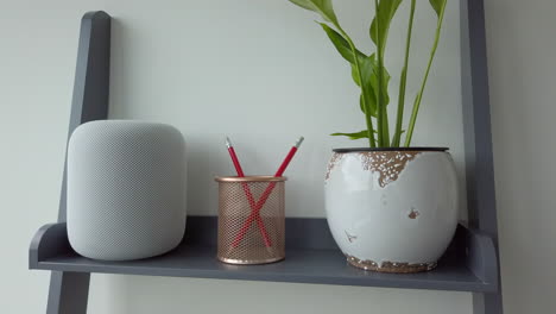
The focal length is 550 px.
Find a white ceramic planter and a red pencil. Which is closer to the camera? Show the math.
White ceramic planter: pixel (392, 207), depth ≈ 59.0 cm
Red pencil: pixel (266, 194), depth ≈ 68.1 cm
Comparison: 59.0 < 68.1
Closer: white ceramic planter
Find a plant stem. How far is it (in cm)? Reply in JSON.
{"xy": [362, 90], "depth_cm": 65.6}
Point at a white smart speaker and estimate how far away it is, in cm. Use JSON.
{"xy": [125, 189], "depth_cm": 67.2}
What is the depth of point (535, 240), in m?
0.710
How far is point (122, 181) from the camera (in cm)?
67.2
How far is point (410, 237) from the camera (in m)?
0.593
